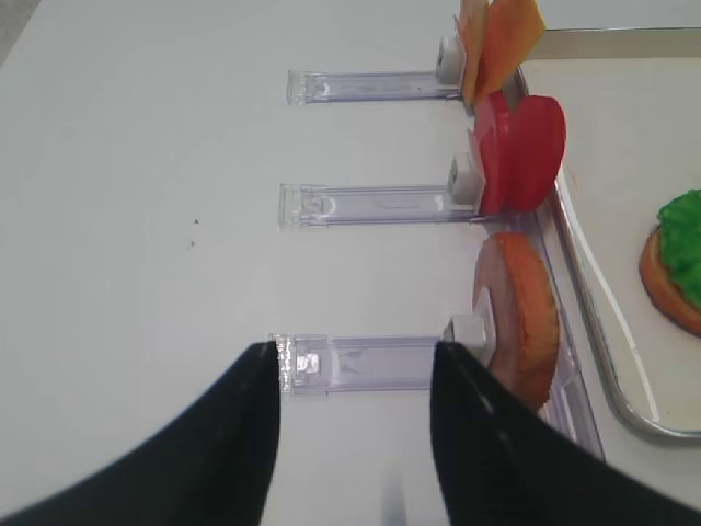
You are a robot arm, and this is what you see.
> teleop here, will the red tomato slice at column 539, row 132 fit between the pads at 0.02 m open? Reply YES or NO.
NO
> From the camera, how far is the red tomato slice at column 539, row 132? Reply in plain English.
0.336 m or so.
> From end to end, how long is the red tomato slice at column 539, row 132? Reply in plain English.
Maybe 0.073 m.
